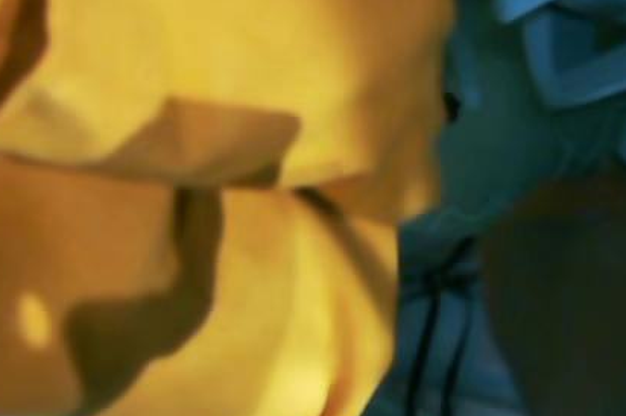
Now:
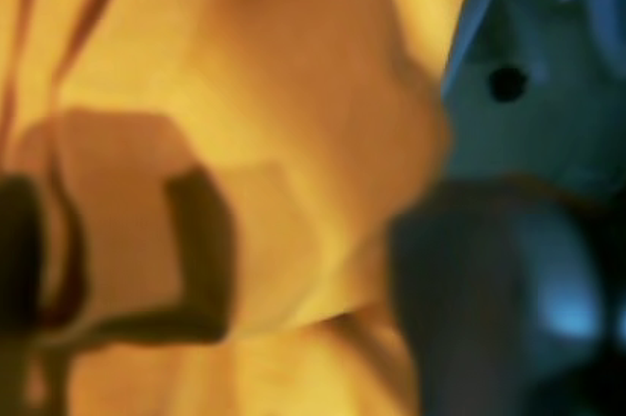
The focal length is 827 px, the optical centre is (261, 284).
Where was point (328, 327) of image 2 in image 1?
[313, 204]
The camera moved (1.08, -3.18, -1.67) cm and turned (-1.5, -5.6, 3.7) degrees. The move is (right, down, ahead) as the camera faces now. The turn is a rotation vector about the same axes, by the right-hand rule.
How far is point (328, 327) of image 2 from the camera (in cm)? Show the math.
Same point in image 1: (313, 204)
Lens distortion: small
Corrected for the turn = (313, 204) rotated by (1.5, 5.6, -3.7) degrees = (389, 175)
Parallax in y = 175 - 327 = -152 px
Pixels from centre = 175 - 284 = -109 px
Depth = (focal length · move down - pixels from centre · move ahead) / parallax = (827 · (-3.18) - (-109) · (-1.67)) / (-152) = (-2629.86 - 182.03) / (-152) = -2811.89 / (-152) = 18.5 cm
